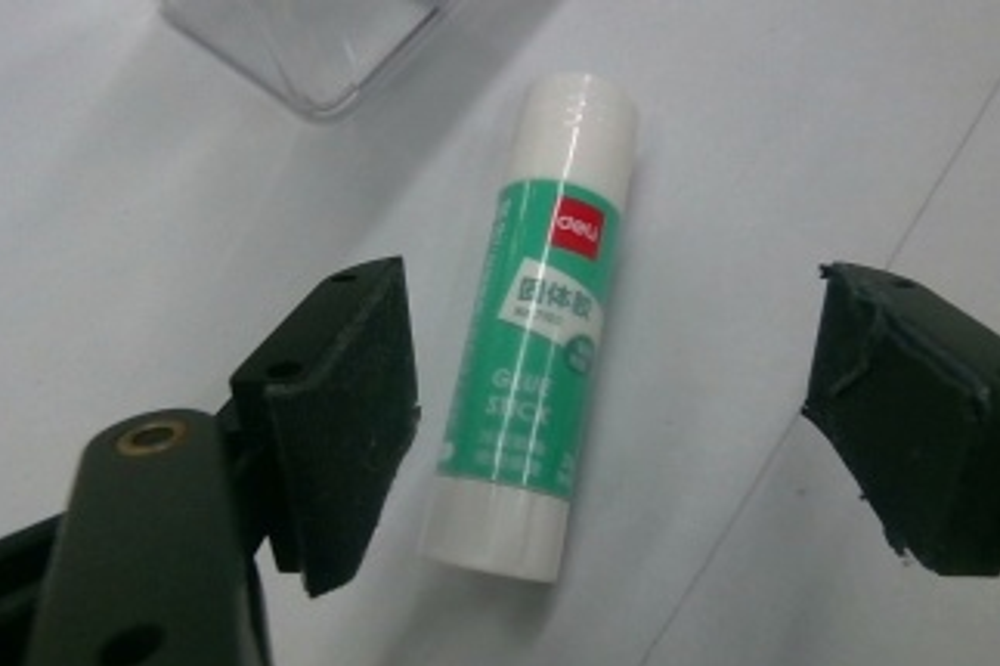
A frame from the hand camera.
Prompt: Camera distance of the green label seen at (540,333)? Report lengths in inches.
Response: About 4.7 in.

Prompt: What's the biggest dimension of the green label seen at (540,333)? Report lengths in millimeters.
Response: About 56 mm.

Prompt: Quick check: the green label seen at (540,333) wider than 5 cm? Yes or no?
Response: No.

